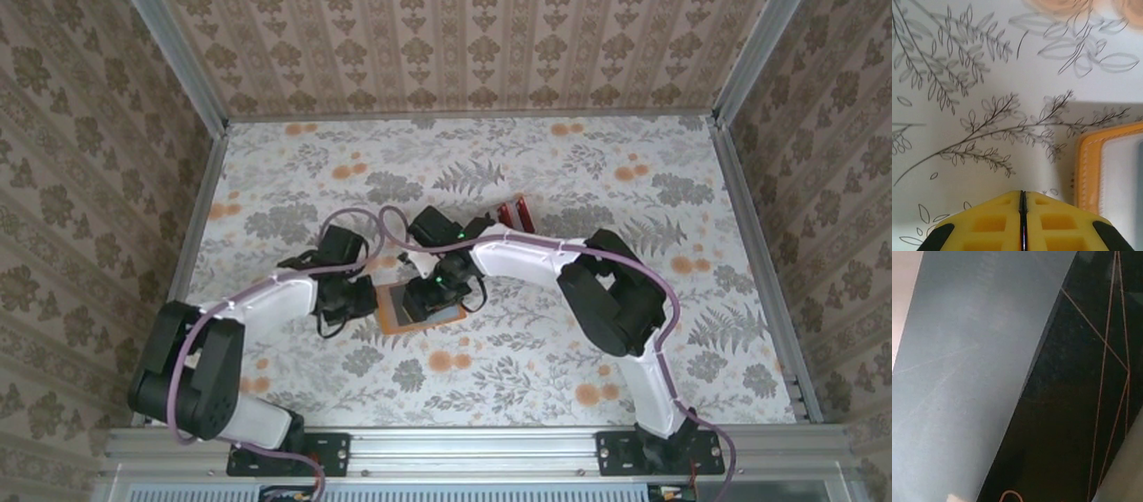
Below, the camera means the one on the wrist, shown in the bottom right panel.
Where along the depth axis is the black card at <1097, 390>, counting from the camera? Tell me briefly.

From where the picture was taken, the black card at <1097, 390> is about 85 mm away.

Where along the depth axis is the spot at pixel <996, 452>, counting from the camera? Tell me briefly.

From where the picture was taken, the spot at pixel <996, 452> is about 98 mm away.

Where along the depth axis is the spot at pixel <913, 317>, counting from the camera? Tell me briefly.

From where the picture was taken, the spot at pixel <913, 317> is about 101 mm away.

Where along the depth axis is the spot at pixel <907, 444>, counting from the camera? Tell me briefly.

From where the picture was taken, the spot at pixel <907, 444> is about 111 mm away.

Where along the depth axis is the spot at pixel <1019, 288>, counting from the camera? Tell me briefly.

From where the picture was taken, the spot at pixel <1019, 288> is about 87 mm away.

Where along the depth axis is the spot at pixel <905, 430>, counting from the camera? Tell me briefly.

From where the picture was taken, the spot at pixel <905, 430> is about 111 mm away.

